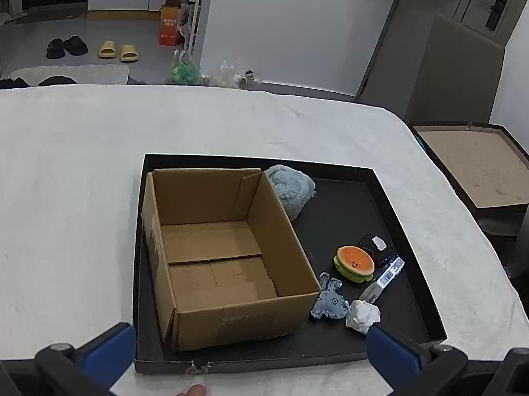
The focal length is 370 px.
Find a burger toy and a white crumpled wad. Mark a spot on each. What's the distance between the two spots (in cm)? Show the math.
Burger toy: pixel (354, 263), depth ≈ 47.9 cm
White crumpled wad: pixel (363, 315), depth ≈ 42.0 cm
Difference in the image plane ≈ 5.9 cm
Depth difference = 47.9 − 42.0 = 5.9 cm
Distance = √(difference in the image plane² + depth difference²) = √(5.9² + 5.9²) = 8.3 cm
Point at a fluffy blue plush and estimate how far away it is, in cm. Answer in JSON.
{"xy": [292, 192], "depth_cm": 48.8}
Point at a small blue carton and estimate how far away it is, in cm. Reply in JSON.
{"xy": [386, 280], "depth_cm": 44.3}
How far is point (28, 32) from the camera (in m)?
1.880
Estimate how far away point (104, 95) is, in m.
0.703
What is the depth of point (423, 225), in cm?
61.1
